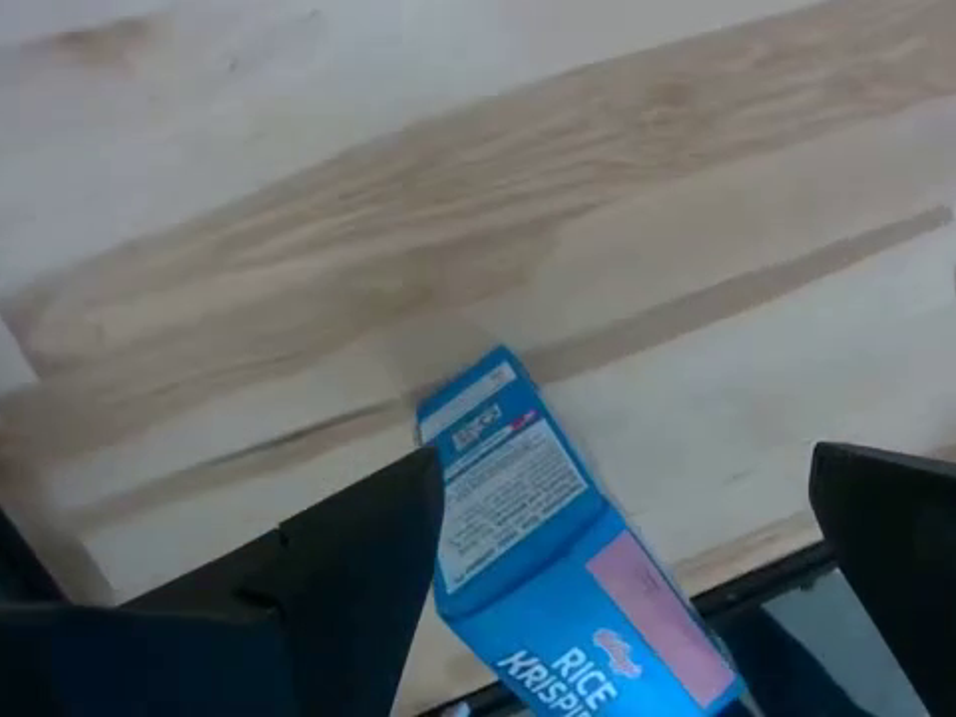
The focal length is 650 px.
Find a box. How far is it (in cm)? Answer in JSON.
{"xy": [560, 568], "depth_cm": 13.4}
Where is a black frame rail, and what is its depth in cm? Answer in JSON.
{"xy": [761, 596], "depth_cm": 33.3}
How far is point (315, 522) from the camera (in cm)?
7.7
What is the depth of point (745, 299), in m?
0.266
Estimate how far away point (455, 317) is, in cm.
23.4
